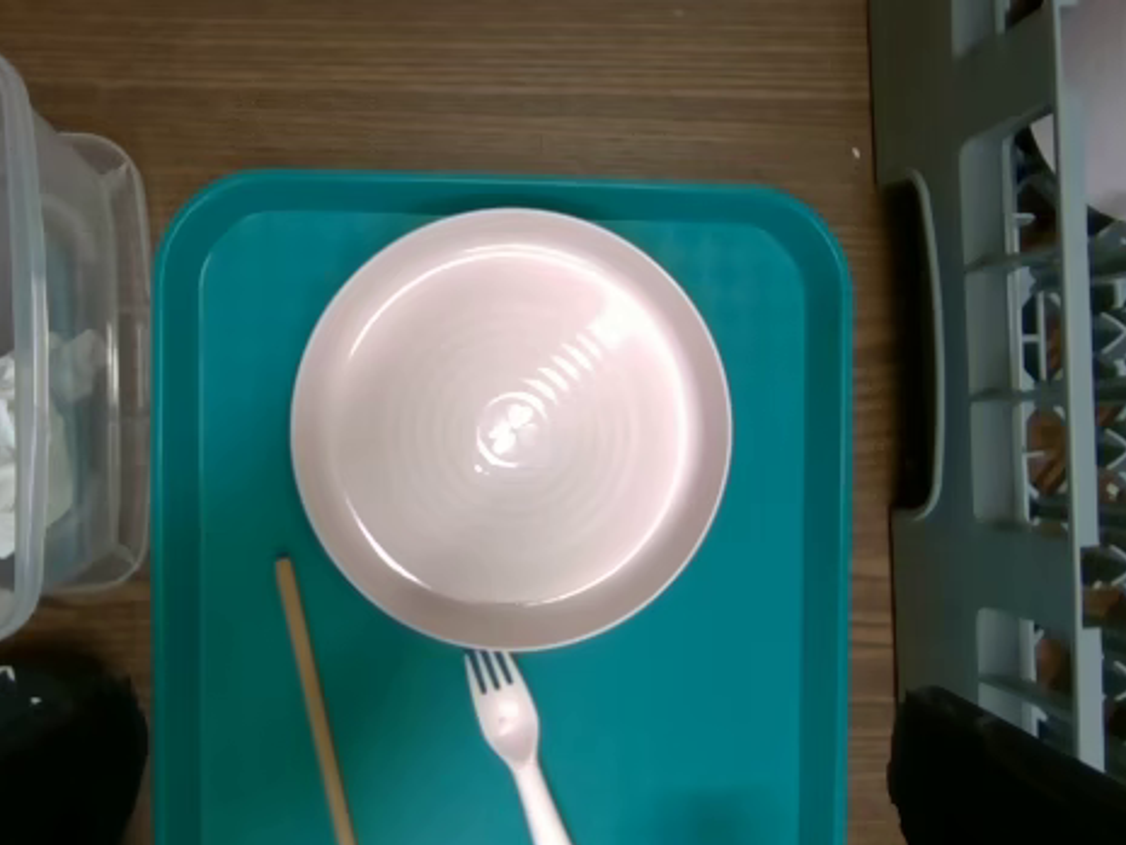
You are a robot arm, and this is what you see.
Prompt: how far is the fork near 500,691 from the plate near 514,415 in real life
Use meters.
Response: 0.122 m.

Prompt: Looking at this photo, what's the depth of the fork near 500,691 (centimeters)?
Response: 34.6 cm.

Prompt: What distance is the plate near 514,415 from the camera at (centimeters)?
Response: 34.8 cm.

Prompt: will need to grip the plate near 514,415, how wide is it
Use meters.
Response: 0.187 m.

